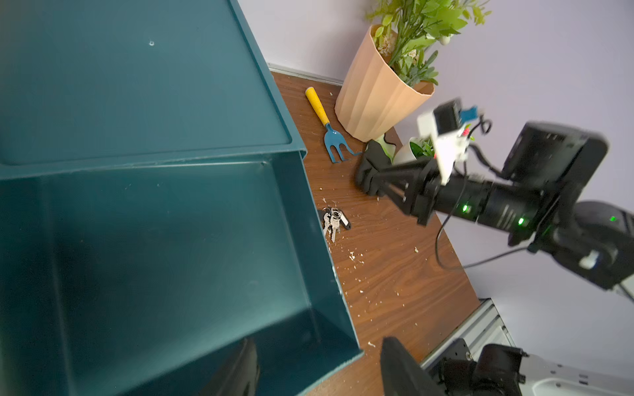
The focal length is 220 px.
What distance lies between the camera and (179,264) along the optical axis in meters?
0.18

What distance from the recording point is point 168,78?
16.5cm

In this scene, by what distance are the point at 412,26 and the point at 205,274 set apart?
54.7cm

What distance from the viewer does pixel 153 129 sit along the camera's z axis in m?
0.15

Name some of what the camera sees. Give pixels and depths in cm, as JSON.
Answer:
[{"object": "keys", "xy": [332, 221], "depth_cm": 46.6}, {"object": "pulled-out drawer", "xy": [172, 256], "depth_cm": 18.2}]

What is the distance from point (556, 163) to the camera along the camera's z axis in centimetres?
22.7

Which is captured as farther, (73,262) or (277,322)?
(277,322)

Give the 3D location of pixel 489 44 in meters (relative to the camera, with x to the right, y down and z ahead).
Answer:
(0.415, -0.388, 0.538)

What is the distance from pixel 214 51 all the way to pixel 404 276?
0.51m

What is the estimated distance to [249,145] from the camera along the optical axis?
0.583 feet

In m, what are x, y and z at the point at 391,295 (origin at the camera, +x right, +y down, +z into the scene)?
(0.159, 0.162, 0.477)

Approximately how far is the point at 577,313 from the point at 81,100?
83.6 cm

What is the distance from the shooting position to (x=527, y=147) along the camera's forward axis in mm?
240

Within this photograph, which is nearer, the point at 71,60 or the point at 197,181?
the point at 71,60

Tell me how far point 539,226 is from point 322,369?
0.28 m

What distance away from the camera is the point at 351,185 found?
54.0 cm

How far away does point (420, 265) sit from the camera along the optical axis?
0.56 metres

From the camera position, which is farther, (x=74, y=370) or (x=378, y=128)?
(x=378, y=128)
